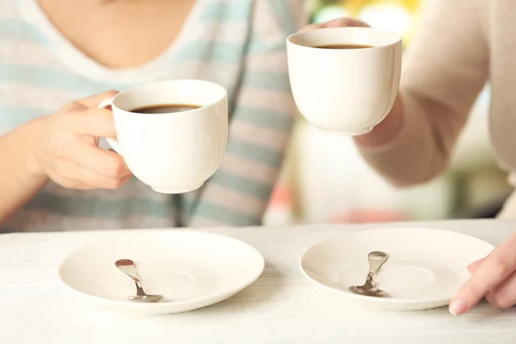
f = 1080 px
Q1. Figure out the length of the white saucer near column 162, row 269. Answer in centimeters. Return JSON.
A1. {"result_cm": 15.5}

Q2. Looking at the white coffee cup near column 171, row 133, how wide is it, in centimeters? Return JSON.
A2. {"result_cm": 8.5}

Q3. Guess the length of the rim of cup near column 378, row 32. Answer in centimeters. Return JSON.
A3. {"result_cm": 9.2}

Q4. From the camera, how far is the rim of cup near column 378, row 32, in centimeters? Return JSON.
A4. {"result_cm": 86.9}

